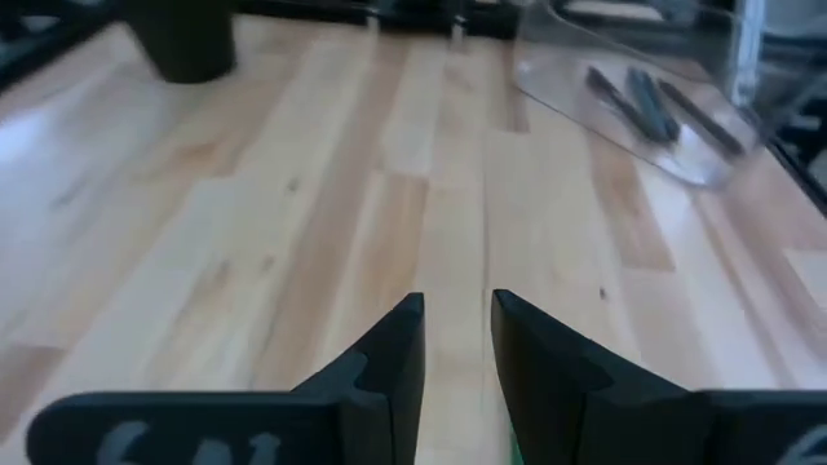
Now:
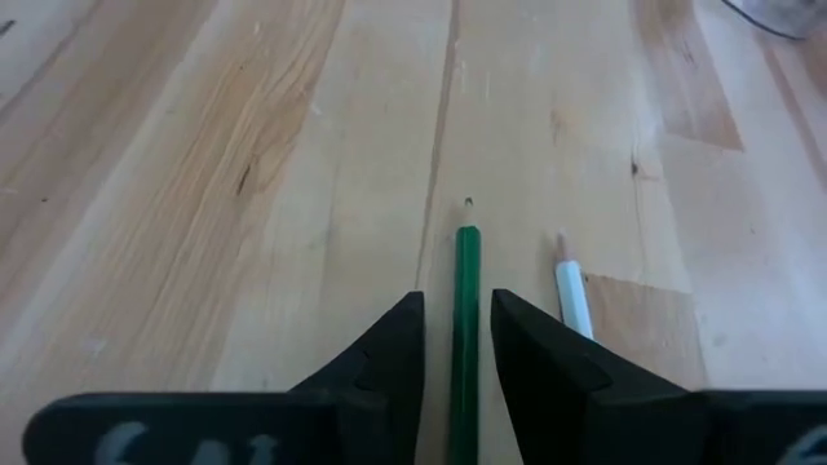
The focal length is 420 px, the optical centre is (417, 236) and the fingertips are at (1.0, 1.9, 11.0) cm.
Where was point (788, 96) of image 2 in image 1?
[709, 229]
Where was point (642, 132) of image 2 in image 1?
[605, 268]
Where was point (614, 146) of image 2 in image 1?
[588, 282]
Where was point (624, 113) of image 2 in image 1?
[593, 258]
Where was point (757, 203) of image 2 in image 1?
[686, 306]
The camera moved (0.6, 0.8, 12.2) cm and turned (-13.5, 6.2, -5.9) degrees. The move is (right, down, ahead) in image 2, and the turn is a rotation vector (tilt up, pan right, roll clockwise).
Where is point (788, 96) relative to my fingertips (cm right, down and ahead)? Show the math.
Same point in image 1: (709, 229)
Lens distortion: small
Without the rotation = (709, 229) rotated by (13.5, -6.2, 5.9) degrees = (656, 159)
Shift in x = 656 - 788 = -132 px
Pixels from centre = 656 - 417 = 239 px
Depth = (focal length * move right - pixels from centre * move ahead) / shift = (420 * 0.6 - 239 * 12.2) / (-132) = (252 - 2915.8) / (-132) = -2663.8 / (-132) = 20.2 cm
Right of the camera: about 18.1 cm
Down from the camera: about -6.8 cm
From the fingertips = (right, down, depth) - fingertips = (18.1, -6.8, 20.2) - (1.0, 1.9, 11.0) = (17.1, -8.7, 9.2) cm
If I closed now, would that point be between the fingertips? no
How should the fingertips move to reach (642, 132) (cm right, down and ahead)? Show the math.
Same point in image 1: (605, 268)
Lens distortion: small
Without the rotation = (605, 268) rotated by (13.5, -6.2, 5.9) degrees = (554, 186)
Shift in x = 554 - 642 = -88 px
Pixels from centre = 554 - 417 = 137 px
Depth = (focal length * move right - pixels from centre * move ahead) / shift = (420 * 0.6 - 137 * 12.2) / (-88) = (252 - 1671.4) / (-88) = -1419.4 / (-88) = 16.1 cm
Right of the camera = (x - centre x) * depth / focal length = (642 - 417) * 16.1 / 420 = 8.6 cm
Down from the camera = (y - centre y) * depth / focal length = (132 - 236) * 16.1 / 420 = -4.0 cm
From the fingertips = (right, down, depth) - fingertips = (8.6, -4.0, 16.1) - (1.0, 1.9, 11.0) = (7.6, -5.9, 5.1) cm
If I closed now, would that point be between the fingertips? no
